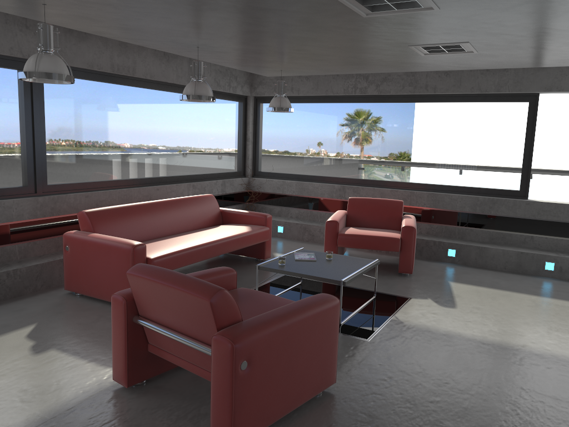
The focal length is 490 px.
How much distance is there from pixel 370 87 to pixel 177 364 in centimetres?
596

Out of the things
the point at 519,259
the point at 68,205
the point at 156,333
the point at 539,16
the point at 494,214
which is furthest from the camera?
the point at 494,214

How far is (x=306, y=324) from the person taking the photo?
303 cm

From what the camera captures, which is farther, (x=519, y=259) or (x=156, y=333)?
(x=519, y=259)

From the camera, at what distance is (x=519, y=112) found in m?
7.06

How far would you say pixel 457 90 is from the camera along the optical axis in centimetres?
726

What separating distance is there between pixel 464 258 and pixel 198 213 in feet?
12.6

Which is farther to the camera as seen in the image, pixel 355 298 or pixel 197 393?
pixel 355 298

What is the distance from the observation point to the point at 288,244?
318 inches

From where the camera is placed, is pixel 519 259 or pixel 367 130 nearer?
pixel 519 259

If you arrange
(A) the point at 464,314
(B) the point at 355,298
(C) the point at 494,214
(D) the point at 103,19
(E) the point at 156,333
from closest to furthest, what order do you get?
(E) the point at 156,333 < (D) the point at 103,19 < (A) the point at 464,314 < (B) the point at 355,298 < (C) the point at 494,214

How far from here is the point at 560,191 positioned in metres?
8.89

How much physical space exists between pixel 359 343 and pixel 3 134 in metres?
4.26

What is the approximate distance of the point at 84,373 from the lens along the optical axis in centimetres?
352

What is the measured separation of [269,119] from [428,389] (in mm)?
6479

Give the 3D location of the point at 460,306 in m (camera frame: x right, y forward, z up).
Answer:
(1.89, 5.29, -0.99)

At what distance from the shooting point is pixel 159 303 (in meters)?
3.02

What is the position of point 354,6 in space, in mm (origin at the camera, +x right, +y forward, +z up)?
(495, 3472, 1455)

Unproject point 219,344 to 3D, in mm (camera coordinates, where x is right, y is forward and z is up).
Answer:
(-344, 2616, -698)

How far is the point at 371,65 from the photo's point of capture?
6.12m

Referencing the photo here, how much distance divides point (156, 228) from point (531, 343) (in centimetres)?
416

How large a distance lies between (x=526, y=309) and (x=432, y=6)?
3.46 metres

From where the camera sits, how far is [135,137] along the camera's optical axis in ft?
22.6
